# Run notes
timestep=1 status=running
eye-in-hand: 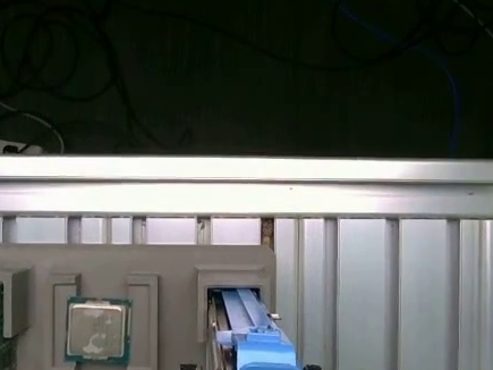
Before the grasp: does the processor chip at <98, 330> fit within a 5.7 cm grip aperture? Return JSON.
{"result": true}
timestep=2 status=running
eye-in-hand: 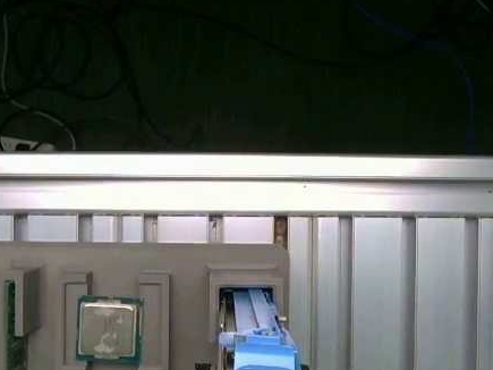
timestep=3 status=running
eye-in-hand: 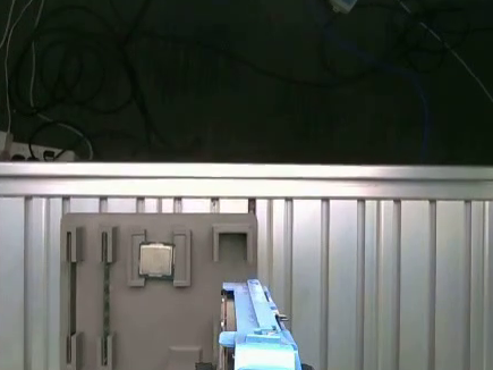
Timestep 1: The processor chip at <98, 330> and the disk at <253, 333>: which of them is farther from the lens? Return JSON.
{"result": "processor chip"}
